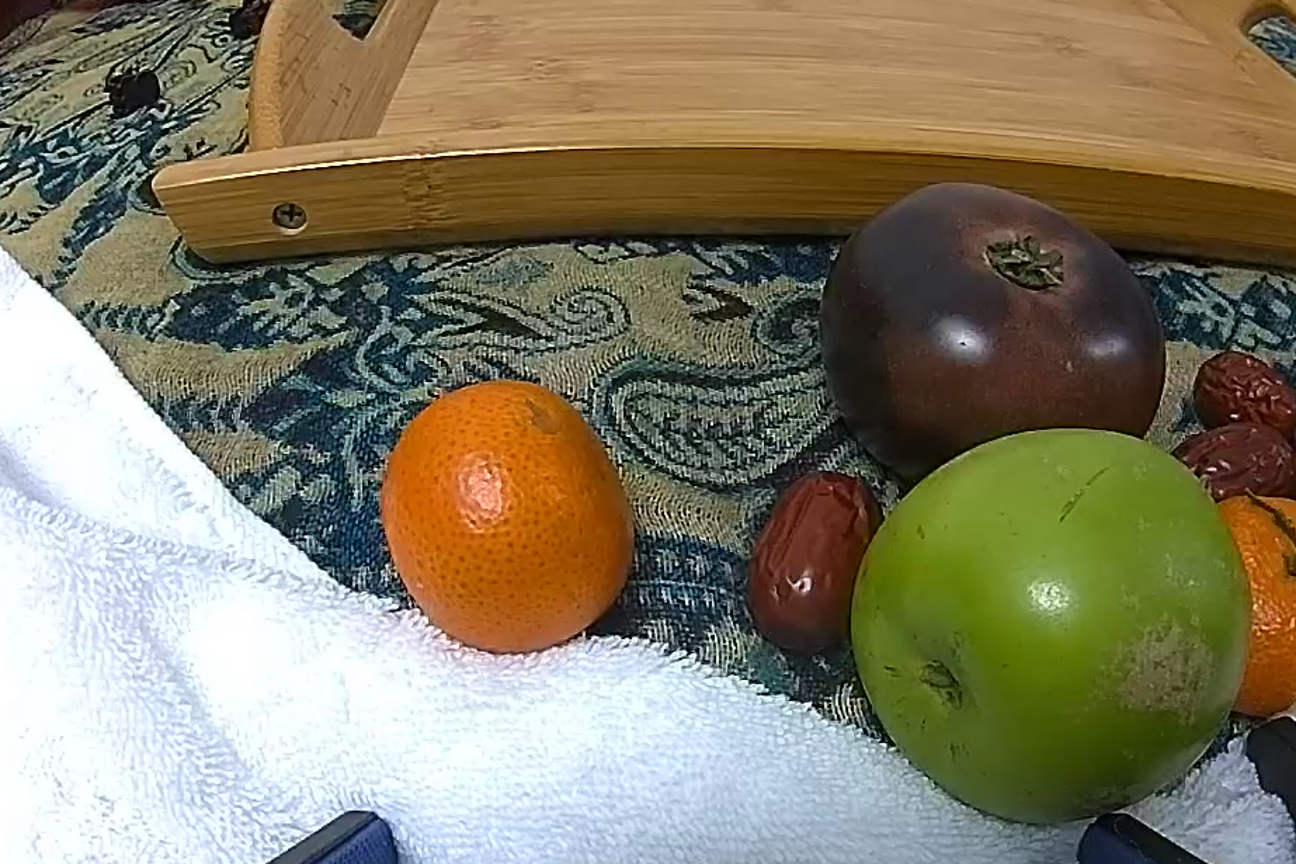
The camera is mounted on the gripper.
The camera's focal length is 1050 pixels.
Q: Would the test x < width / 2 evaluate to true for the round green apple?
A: no
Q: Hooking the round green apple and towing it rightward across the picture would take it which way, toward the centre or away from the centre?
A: away from the centre
